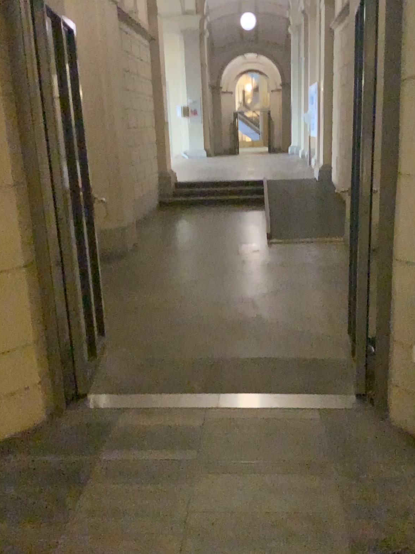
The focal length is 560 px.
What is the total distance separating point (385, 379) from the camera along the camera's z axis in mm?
2850

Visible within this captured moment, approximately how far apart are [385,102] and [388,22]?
1.13 feet

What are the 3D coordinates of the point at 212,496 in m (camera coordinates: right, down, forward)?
(0.02, 0.89, 2.30)

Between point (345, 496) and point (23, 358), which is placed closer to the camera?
point (345, 496)

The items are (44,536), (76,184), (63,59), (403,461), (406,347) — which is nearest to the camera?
(44,536)

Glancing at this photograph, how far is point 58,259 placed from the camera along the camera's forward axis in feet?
10.1

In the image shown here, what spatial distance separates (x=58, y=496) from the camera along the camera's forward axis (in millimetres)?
2359

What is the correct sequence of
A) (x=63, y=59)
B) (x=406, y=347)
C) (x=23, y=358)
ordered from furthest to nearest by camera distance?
1. (x=63, y=59)
2. (x=23, y=358)
3. (x=406, y=347)

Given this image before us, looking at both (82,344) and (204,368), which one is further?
(204,368)

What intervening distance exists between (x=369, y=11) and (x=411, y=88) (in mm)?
475

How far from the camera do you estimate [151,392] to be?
3.23 metres

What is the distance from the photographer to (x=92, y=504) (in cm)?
230

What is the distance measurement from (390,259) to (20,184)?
6.02ft

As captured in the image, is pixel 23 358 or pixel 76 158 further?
pixel 76 158

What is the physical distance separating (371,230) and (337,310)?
5.51ft

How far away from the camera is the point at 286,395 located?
310 centimetres

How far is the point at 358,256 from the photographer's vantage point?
10.7 feet

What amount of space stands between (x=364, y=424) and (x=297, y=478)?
0.56 metres

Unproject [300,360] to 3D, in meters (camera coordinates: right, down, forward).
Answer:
(0.59, 0.53, 3.56)

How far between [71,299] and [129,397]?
638mm

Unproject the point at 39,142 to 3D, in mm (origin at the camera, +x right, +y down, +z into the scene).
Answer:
(-827, -663, 2791)

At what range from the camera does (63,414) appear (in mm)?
3034

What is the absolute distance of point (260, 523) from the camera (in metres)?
2.14
